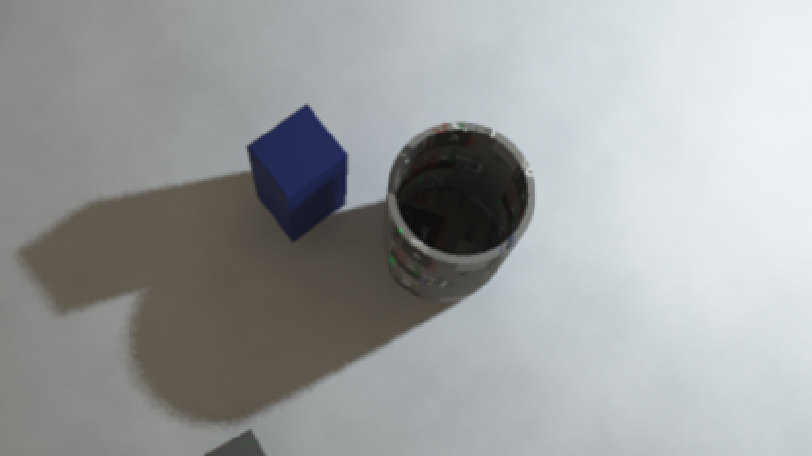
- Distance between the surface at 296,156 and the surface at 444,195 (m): 0.13
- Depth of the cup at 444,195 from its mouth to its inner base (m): 0.11
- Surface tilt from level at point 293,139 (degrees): 0
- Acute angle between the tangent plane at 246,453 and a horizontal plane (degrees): 0
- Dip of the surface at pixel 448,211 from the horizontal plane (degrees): 0
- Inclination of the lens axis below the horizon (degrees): 75
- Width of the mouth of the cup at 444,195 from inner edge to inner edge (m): 0.07
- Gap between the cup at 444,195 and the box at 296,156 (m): 0.03
